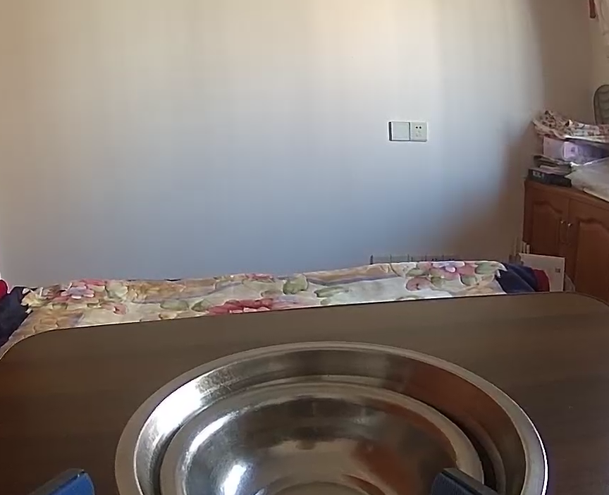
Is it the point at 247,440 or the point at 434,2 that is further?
the point at 434,2

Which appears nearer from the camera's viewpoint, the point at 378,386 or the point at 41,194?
the point at 378,386

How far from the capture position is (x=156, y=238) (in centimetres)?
224.3

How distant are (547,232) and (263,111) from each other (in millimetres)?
1339

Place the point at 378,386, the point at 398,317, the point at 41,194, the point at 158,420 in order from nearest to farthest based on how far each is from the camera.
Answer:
the point at 158,420 → the point at 378,386 → the point at 398,317 → the point at 41,194

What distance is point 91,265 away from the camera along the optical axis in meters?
2.23

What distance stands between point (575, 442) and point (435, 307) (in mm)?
259

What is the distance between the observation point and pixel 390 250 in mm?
2368

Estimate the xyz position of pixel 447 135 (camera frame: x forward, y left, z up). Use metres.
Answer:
(2.288, -0.643, 0.521)

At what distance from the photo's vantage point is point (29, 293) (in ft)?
4.51

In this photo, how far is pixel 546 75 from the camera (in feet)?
7.43

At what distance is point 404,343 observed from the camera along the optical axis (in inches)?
18.40

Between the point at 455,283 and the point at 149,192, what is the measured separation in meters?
1.36

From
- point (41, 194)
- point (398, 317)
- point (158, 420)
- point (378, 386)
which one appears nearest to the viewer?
point (158, 420)

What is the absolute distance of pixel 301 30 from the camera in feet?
7.00

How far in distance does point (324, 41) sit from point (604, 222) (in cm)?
133.7

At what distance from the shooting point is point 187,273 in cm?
229.2

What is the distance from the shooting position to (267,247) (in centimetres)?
230.8

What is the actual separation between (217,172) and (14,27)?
1.18 metres

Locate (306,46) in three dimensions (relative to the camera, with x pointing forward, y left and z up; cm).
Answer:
(214.8, -1.9, 86.8)

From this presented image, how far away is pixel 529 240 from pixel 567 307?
196.0 cm

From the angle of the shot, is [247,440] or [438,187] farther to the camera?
[438,187]

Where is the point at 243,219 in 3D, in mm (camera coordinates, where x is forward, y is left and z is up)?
(2272, 261, 123)
